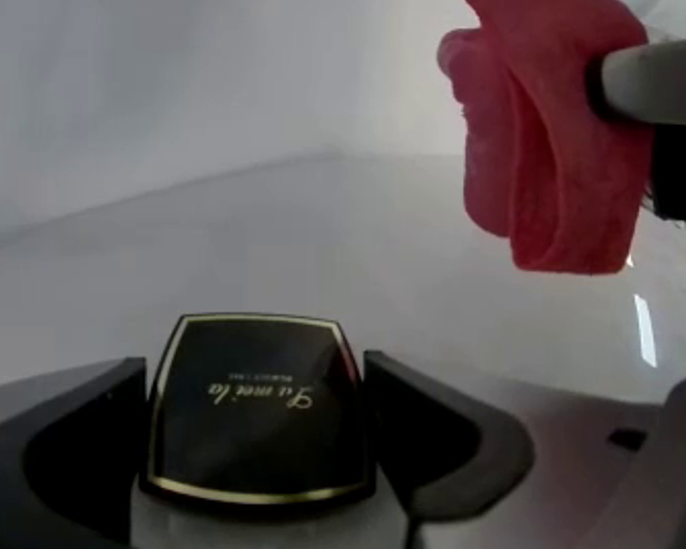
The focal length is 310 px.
I'd like to know the distance between the point at x=470, y=60 and the point at x=497, y=11. [cm] Format: JSON

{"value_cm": 2.2}

I'd like to know the distance between the point at x=178, y=388 and the point at x=401, y=374. [cm] Format: JSON

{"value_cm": 7.2}

I'd like to know the distance between the point at x=243, y=145 and the point at x=3, y=50. [cm] Format: JSON

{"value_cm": 19.4}

Guess how far the point at x=243, y=145 is from the lens. [cm] Format: JSON

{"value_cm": 24.2}

In this picture, how far from the camera is the point at x=3, y=50? [cm] Format: JSON

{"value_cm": 6.7}

Distance from camera to the point at x=401, y=374: does it exceed 20 cm? Format: JSON

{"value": false}

Give the depth of the point at x=497, y=11 relative to the camera. [cm] Format: JSON

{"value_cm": 8.9}

